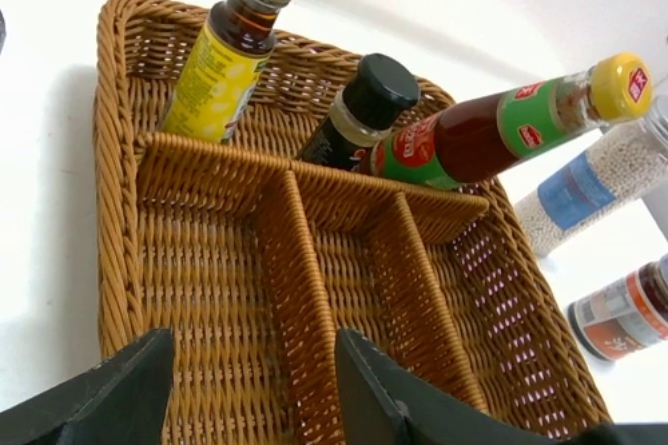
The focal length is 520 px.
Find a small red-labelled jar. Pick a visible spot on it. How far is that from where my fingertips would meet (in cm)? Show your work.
Where the fingertips would meet: at (251, 340), depth ≈ 14.9 cm
Small red-labelled jar: at (647, 306), depth ≈ 40.5 cm
Ahead = object depth − fingertip depth = 40.5 − 14.9 = 25.6 cm
Right of the fingertips ≈ 30.3 cm
Down from the fingertips ≈ 0.2 cm
Distance = √(ahead² + right² + down²) = √(25.6² + 30.3² + 0.2²) = 39.7 cm
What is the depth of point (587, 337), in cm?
44.6
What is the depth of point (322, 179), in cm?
31.7
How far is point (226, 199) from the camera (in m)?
0.319
